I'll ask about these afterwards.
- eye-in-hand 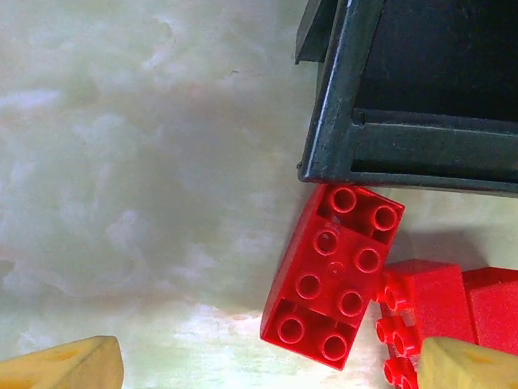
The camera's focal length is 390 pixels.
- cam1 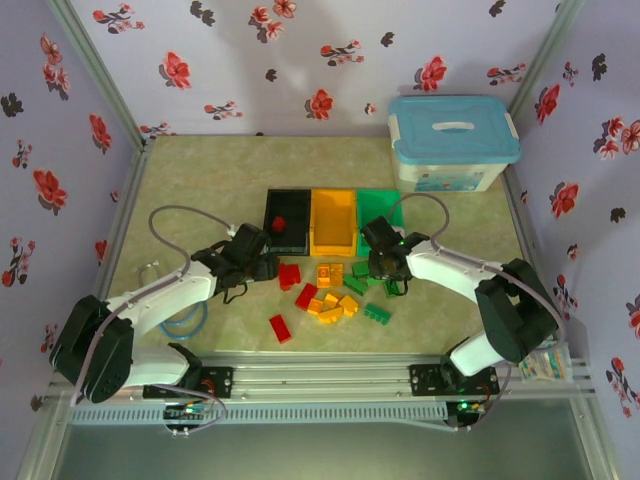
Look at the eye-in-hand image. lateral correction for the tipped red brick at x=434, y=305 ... Right
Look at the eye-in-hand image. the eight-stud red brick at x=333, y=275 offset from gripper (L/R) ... Right: 0.9 in
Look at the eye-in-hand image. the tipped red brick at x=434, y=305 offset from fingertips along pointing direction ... 1.2 in
